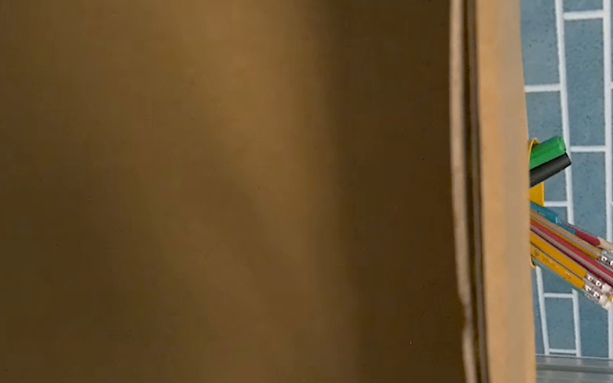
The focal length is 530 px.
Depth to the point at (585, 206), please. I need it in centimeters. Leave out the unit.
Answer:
51.0
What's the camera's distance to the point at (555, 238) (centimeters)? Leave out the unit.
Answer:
34.9
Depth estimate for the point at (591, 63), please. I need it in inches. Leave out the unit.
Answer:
17.0
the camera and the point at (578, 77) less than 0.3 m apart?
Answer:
No.
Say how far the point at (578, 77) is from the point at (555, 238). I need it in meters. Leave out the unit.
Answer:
0.179
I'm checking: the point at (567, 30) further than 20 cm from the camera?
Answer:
Yes.
